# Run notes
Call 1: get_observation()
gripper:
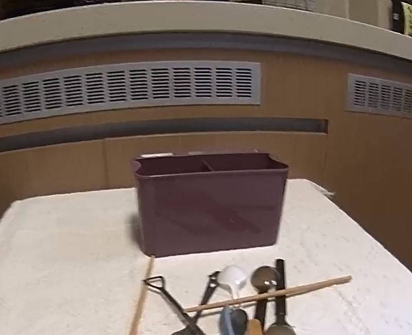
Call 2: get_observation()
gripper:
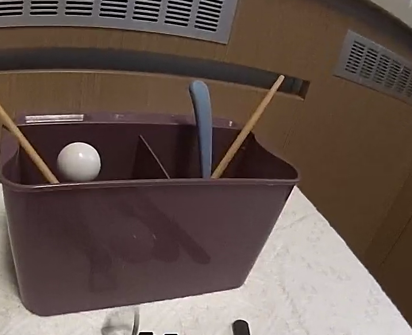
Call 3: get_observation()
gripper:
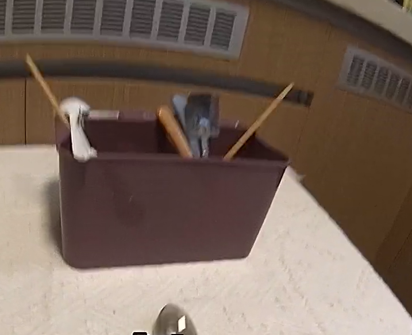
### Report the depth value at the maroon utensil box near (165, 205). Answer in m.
around 0.266 m

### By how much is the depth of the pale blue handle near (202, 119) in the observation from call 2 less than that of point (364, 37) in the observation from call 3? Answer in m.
0.311 m

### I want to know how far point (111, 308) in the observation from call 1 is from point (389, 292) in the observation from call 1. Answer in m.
around 0.315 m

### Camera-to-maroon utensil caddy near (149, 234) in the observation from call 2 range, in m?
around 0.200 m

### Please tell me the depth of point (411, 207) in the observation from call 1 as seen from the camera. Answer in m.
around 0.823 m

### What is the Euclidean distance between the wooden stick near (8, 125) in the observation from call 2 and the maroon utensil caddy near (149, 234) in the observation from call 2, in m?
around 0.113 m

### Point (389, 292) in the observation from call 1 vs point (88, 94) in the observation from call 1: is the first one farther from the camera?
no

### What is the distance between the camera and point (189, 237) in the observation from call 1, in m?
around 0.419 m

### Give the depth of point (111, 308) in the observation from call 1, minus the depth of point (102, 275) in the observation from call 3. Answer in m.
0.052 m

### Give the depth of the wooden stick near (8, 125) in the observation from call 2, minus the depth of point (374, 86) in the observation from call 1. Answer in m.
-0.505 m

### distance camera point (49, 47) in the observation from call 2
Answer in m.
around 0.357 m

